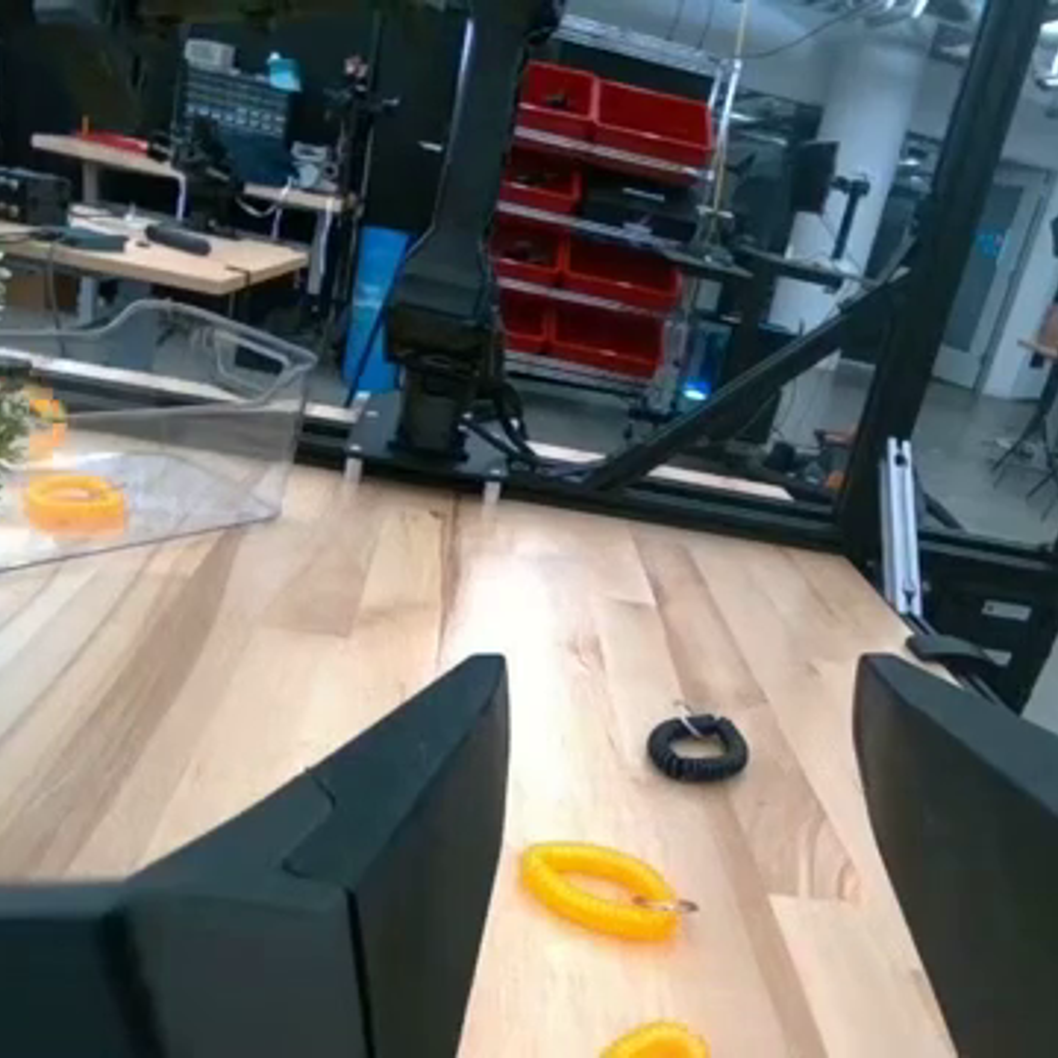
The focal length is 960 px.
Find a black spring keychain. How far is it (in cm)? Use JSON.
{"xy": [689, 768], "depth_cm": 44.6}
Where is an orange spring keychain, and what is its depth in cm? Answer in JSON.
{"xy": [642, 921], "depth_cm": 34.5}
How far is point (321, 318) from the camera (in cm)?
349.4
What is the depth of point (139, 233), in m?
2.132
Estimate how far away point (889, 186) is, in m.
4.225
